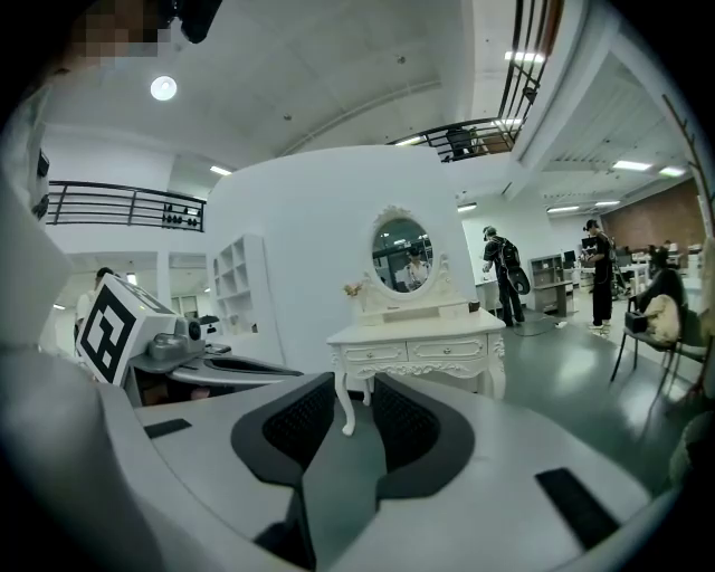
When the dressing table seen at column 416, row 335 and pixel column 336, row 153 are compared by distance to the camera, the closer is the dressing table seen at column 416, row 335.
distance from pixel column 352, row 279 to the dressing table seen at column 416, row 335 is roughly 75 cm
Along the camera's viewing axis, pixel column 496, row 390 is 62 cm out.
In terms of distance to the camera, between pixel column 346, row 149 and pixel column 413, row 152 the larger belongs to pixel column 346, row 149.
